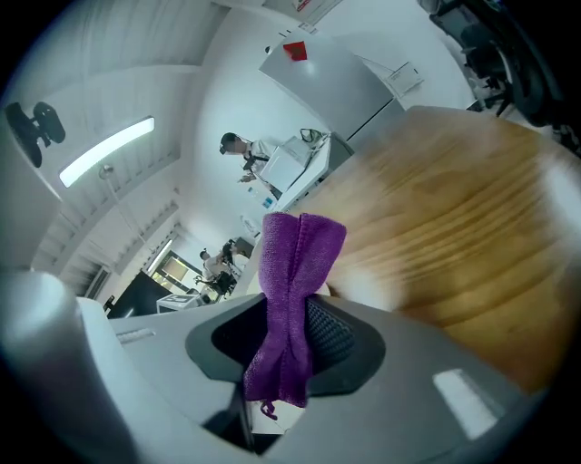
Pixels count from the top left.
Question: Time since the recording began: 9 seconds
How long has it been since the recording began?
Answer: It has been 9 seconds since the recording began.

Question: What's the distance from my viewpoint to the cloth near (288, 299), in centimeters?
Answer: About 9.4 centimeters

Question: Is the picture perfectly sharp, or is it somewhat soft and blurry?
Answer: Somewhat soft and blurry

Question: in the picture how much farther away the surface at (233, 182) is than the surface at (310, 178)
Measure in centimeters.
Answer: About 161.4 centimeters

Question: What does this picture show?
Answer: A gripper holds a folded purple cloth beside a wooden surface, in a white room with people in the background.

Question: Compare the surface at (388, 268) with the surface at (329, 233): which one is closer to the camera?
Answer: The surface at (329, 233)

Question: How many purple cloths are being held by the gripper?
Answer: The gripper is holding one purple cloth.

